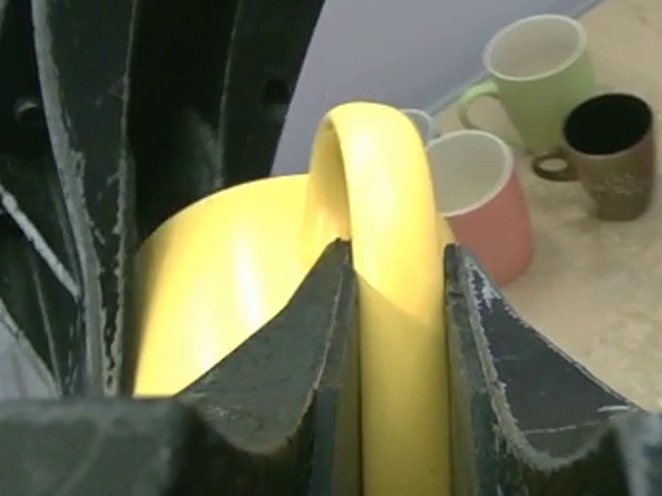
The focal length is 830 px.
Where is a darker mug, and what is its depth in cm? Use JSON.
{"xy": [605, 157], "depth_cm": 58.1}
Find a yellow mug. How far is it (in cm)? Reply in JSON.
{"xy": [222, 265], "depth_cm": 16.0}
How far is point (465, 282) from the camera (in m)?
0.119
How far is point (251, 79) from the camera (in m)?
0.184
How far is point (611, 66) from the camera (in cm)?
77.9
